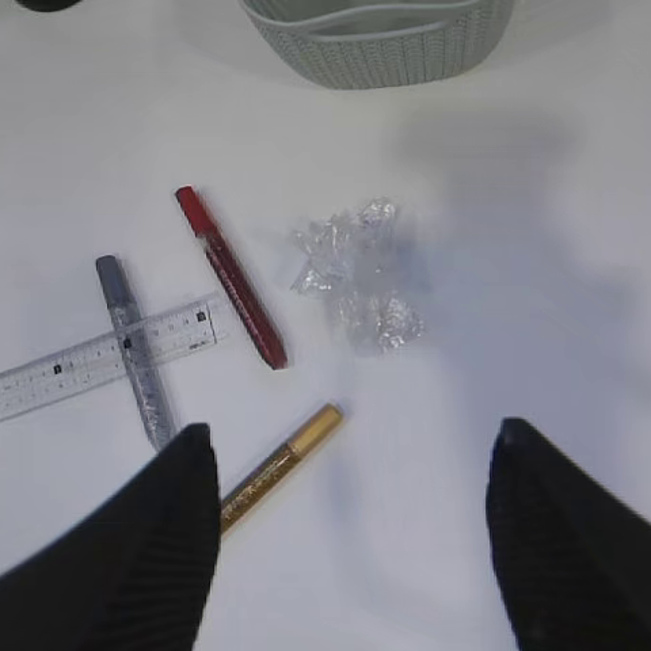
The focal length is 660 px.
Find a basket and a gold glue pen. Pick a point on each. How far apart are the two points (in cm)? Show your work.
Basket: pixel (343, 44), depth ≈ 34.5 cm
Gold glue pen: pixel (324, 421), depth ≈ 37.1 cm
Offset in the image plane ≈ 20.0 cm
Depth offset = 37.1 - 34.5 = 2.6 cm
Distance = √(offset in the image plane² + depth offset²) = √(20.0² + 2.6²) = 20.2 cm
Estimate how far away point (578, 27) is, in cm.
40.3
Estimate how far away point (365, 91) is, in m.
0.416
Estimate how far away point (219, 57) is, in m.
0.438
